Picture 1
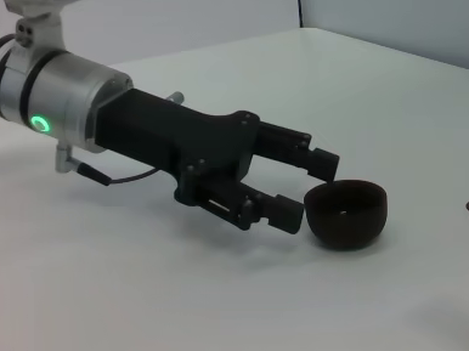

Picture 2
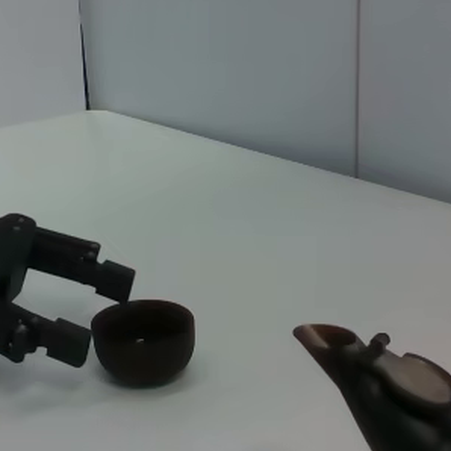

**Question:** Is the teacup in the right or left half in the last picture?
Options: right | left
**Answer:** left

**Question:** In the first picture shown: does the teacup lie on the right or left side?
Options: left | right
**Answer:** right

